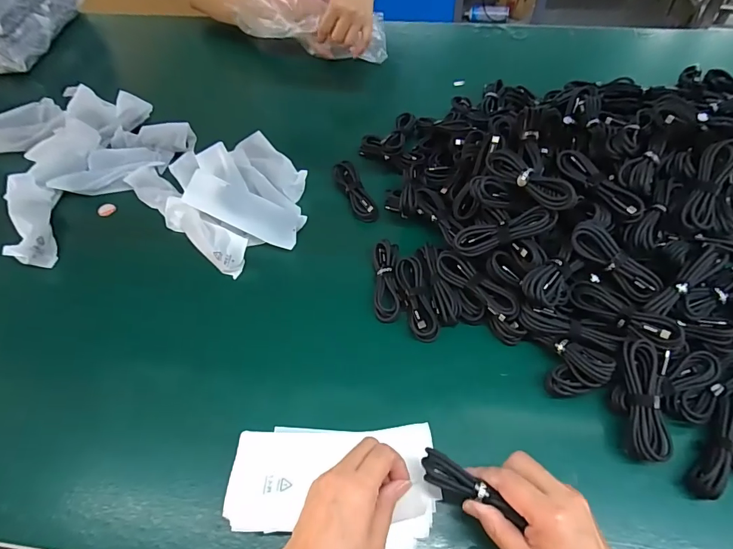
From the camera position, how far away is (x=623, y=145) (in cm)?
47.9

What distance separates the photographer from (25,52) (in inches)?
33.92

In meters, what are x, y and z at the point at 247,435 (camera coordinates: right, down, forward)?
(-0.114, 0.155, 0.396)

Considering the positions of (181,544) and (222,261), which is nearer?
(181,544)

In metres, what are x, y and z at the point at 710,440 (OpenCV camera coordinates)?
(0.329, 0.159, 0.379)

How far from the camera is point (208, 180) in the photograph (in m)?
0.565

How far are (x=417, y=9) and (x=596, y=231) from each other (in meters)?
2.178

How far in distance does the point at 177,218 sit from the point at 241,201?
0.097 m

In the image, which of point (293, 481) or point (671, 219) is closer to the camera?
point (293, 481)

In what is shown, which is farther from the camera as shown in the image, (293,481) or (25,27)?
(25,27)

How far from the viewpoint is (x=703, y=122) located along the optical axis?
503mm

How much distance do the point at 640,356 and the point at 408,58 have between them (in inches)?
29.90

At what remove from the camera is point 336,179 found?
63.2cm

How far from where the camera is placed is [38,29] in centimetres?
89.3

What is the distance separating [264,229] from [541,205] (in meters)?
0.349

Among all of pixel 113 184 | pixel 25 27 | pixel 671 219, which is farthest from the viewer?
pixel 25 27

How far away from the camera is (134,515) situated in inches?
15.25

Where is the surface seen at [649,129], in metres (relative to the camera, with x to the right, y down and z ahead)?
(0.353, -0.181, 0.512)

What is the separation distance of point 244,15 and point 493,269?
631 millimetres

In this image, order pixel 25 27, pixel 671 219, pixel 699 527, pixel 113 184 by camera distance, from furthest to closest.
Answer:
pixel 25 27 → pixel 113 184 → pixel 671 219 → pixel 699 527

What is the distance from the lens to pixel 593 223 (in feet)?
1.419

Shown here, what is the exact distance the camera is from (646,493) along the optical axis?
0.372 m

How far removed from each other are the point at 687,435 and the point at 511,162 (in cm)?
33.8
